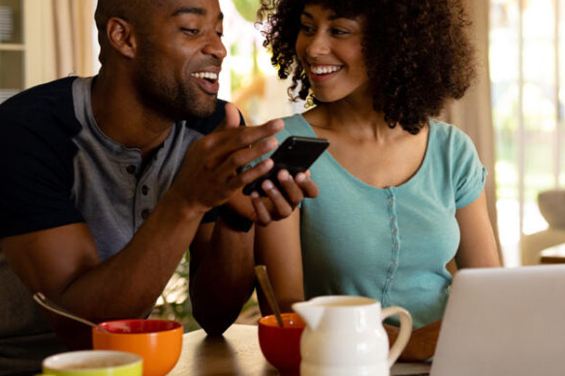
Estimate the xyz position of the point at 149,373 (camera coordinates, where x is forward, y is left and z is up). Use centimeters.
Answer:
(131, 16, -22)

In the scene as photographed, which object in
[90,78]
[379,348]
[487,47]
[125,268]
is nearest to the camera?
[379,348]

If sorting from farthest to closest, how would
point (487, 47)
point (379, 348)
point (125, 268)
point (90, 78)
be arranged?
point (487, 47), point (90, 78), point (125, 268), point (379, 348)

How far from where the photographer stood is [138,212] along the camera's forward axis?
6.01ft

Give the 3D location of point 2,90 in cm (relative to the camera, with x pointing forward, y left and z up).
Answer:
(347, 89, 31)

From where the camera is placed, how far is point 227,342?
1.61 metres

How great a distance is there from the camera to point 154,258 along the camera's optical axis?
157cm

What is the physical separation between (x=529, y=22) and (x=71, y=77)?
6.30 meters

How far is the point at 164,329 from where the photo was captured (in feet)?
4.49

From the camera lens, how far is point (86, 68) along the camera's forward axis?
3.70 m

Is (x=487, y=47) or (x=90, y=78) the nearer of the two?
(x=90, y=78)

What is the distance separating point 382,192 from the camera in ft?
6.39

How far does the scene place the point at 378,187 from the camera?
6.47ft

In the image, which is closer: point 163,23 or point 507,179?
point 163,23

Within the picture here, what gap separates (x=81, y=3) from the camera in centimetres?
366

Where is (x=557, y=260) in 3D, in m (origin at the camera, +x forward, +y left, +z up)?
(3.44, -0.89, -0.23)

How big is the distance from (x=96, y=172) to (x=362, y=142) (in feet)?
1.75

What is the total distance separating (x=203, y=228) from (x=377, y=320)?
675 millimetres

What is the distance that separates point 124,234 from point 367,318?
2.31 ft

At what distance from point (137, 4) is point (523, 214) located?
6.10 metres

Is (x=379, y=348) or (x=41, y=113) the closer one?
(x=379, y=348)

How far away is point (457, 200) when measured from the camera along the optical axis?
2077 millimetres

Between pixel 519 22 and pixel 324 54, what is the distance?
5.81 metres
